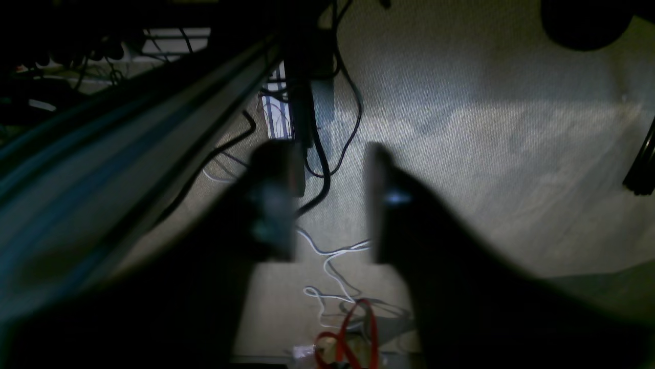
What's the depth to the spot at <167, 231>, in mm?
932 mm
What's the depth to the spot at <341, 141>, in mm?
718 mm
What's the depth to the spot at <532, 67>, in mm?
605 mm
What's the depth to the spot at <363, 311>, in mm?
1178 mm
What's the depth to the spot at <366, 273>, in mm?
1030 mm
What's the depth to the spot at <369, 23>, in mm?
560 mm
